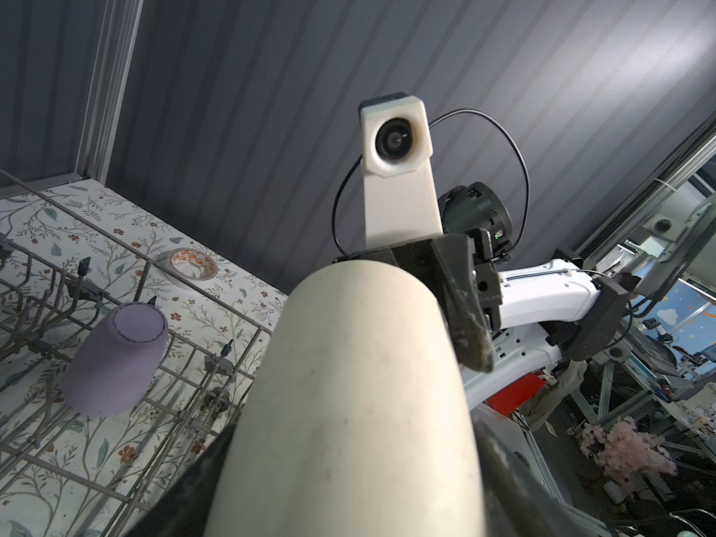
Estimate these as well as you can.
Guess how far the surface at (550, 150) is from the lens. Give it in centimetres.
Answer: 60.2 cm
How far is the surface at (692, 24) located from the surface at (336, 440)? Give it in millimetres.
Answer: 831 mm
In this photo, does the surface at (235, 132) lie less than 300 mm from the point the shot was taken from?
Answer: no
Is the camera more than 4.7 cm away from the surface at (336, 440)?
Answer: yes
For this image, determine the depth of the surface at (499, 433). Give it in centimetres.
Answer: 80.2 cm
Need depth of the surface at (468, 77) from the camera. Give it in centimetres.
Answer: 55.8 cm
